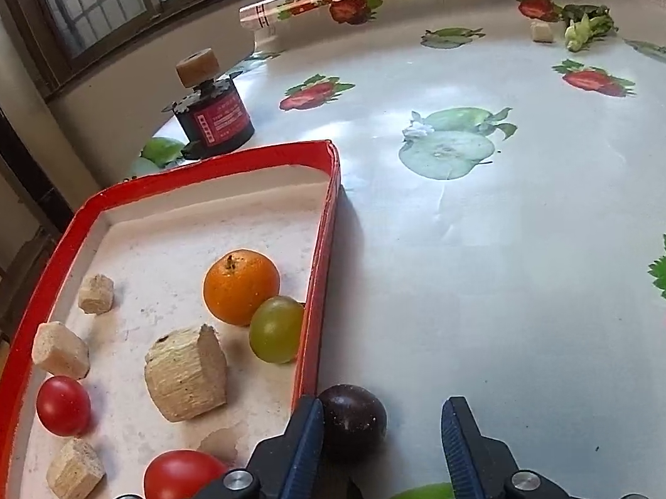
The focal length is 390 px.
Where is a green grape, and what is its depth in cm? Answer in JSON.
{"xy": [276, 325], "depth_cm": 14.7}
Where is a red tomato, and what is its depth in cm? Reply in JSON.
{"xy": [175, 475], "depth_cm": 10.9}
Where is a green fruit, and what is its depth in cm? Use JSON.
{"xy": [440, 155], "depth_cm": 22.8}
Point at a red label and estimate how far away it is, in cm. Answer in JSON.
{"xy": [220, 121], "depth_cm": 27.0}
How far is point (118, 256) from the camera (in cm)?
22.7
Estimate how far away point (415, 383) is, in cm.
14.6
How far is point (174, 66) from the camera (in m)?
1.148
